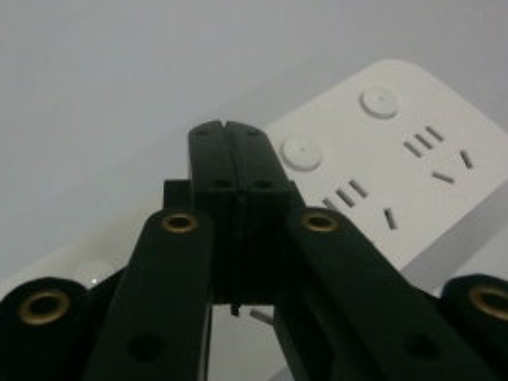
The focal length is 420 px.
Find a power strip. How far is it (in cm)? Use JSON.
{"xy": [397, 156], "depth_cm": 15.5}
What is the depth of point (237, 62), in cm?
22.1
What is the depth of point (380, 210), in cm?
14.3
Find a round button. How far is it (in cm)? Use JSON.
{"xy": [380, 101], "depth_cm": 16.5}
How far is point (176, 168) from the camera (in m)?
0.186
